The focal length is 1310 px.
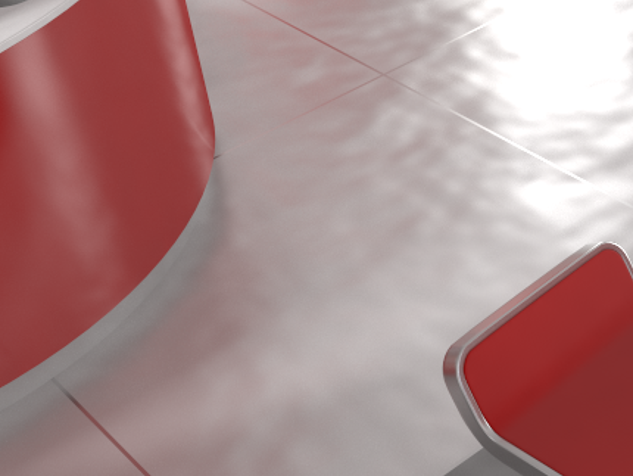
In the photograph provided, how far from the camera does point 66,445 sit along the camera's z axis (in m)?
3.15

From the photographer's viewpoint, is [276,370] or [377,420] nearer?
[377,420]

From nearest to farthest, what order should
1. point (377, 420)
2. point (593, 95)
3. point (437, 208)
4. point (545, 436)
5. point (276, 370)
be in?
point (545, 436) < point (377, 420) < point (276, 370) < point (437, 208) < point (593, 95)

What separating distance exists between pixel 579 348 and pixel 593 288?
10cm

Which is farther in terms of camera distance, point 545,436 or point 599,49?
point 599,49

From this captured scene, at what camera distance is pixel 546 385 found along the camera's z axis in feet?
6.52

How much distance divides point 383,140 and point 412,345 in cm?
97

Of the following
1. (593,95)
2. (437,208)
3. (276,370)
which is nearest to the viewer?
(276,370)

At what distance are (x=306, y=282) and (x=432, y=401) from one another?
1.96ft

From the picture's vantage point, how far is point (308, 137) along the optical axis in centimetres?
410

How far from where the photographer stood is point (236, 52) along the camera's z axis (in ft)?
15.2

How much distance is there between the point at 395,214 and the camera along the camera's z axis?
3704 mm

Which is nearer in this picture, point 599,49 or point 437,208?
point 437,208

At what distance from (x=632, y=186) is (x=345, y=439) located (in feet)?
3.96

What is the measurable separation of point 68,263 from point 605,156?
5.14ft

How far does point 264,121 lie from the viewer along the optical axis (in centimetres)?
421

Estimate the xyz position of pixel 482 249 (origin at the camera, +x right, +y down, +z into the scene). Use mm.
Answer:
(448, 32, 3512)

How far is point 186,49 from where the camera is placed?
12.1ft

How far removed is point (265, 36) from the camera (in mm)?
4689

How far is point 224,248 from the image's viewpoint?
3.69 m

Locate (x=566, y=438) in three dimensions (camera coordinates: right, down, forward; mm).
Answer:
(368, 297, 1899)

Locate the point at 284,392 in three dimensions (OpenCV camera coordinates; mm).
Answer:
(-74, 373, 3178)

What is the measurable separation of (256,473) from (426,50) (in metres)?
1.94
